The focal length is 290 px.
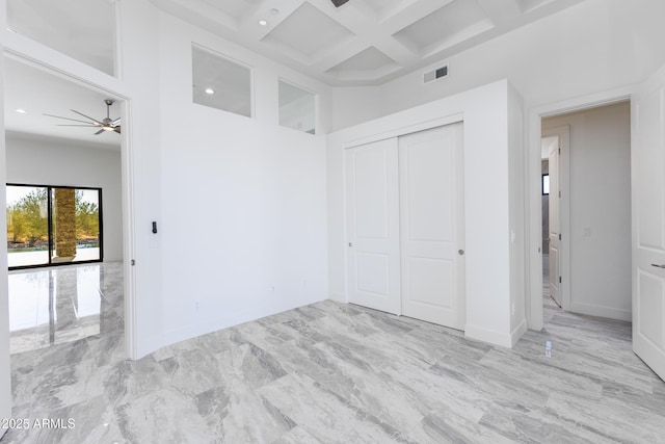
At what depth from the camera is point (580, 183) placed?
379cm

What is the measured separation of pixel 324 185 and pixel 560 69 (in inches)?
126

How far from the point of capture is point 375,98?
16.1ft

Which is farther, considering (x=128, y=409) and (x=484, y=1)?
(x=484, y=1)

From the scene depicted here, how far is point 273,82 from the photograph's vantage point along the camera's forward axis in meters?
4.00

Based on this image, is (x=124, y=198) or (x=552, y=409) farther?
(x=124, y=198)

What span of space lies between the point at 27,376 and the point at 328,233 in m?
3.55

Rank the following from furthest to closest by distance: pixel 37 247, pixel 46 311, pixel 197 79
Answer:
pixel 37 247 → pixel 46 311 → pixel 197 79

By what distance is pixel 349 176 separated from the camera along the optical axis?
4402mm

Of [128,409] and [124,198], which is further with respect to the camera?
[124,198]

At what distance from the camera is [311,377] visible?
2393mm

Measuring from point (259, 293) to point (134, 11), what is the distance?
128 inches

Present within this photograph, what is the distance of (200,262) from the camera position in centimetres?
329

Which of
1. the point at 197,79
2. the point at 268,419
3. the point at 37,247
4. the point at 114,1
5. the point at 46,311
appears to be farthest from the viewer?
the point at 37,247

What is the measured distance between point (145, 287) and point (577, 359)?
4.08 meters

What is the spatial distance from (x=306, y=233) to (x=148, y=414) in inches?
111

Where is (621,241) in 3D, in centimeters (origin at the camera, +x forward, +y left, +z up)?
(354, -356, -24)

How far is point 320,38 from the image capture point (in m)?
3.79

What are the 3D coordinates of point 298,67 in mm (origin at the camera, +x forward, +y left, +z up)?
(4203, 492, 2258)

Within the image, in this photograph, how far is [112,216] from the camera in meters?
8.75

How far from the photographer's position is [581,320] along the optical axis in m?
3.56

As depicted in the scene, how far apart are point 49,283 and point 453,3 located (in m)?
8.62

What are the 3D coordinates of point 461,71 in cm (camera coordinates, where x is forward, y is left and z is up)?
(388, -174, 203)
